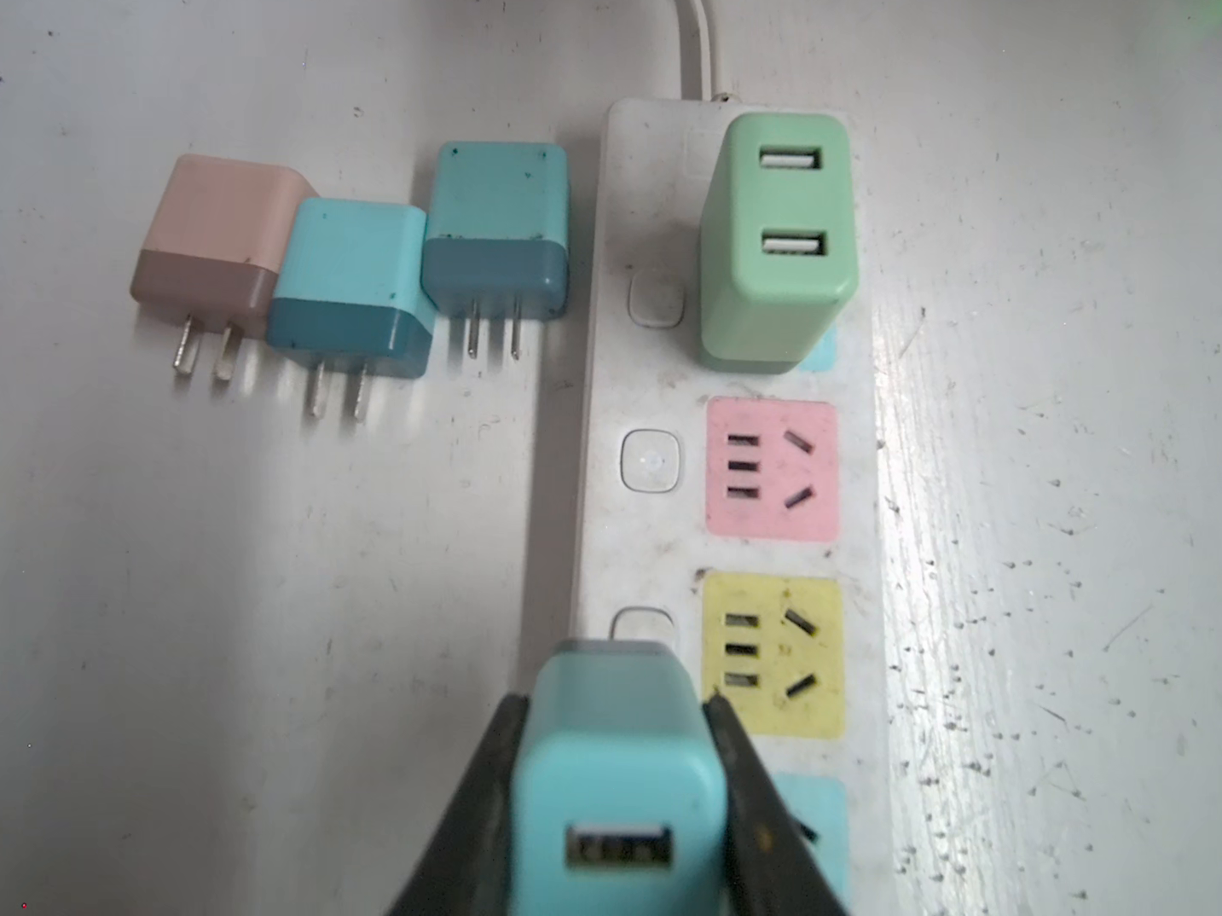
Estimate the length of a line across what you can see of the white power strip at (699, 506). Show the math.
True size ≈ 7.6 cm
Edge pixels: (581, 510), (876, 501)
Size in pixels = √((876 − 581)² + (510 − 501)²) = 295 px
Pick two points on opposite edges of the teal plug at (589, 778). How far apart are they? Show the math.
True size ≈ 2.5 cm
Edge pixels: (512, 778), (725, 778)
Size in pixels = 725 − 512 = 213 px
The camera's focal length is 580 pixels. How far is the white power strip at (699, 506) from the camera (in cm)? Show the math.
Distance = focal length × true size ÷ size in pixels = 580 × 7.6 ÷ 295 = 14.9 cm
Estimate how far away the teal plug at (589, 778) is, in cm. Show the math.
Distance = focal length × true size ÷ size in pixels = 580 × 2.5 ÷ 213 = 6.8 cm
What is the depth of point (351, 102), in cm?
20.7
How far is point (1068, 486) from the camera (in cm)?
17.7
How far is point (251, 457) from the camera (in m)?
0.181
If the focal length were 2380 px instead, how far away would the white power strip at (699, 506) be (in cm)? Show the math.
Distance = focal length × true size ÷ size in pixels = 2380 × 7.6 ÷ 295 = 61.3 cm
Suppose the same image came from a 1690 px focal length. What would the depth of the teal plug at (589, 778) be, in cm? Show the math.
Distance = focal length × true size ÷ size in pixels = 1690 × 2.5 ÷ 213 = 19.8 cm
